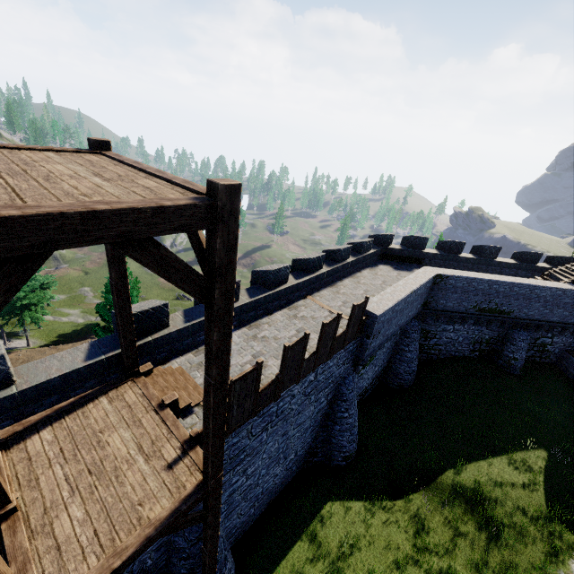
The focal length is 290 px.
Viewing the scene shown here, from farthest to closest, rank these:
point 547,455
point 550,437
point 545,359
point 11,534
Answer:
point 545,359 → point 550,437 → point 547,455 → point 11,534

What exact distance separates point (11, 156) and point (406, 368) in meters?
21.5

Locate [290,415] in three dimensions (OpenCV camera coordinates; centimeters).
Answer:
(12, 489, 1091)

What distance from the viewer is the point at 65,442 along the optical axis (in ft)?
20.8

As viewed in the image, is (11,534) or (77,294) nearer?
(11,534)

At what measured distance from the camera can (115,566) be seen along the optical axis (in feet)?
15.4

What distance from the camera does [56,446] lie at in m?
6.24

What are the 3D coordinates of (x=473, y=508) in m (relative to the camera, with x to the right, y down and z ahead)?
(8.58, 10.15, 13.17)

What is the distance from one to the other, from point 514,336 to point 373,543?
17066 millimetres

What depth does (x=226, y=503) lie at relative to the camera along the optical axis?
32.5 feet

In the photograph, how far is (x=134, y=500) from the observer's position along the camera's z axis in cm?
556

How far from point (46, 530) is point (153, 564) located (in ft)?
14.9

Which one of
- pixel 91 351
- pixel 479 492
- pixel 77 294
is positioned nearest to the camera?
pixel 91 351

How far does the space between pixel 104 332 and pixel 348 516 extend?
1648cm

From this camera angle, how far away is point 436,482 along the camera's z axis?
14484 millimetres

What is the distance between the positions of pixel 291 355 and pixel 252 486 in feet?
20.4

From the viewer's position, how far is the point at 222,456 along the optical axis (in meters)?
5.72

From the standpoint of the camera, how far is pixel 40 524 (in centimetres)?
507

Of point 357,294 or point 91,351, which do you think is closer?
point 91,351

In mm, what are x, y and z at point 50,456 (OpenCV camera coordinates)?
(-4982, 3564, 6051)

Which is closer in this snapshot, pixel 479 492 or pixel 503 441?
pixel 479 492

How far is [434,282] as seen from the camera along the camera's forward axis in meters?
18.4

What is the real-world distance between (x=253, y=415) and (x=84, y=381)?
4806mm
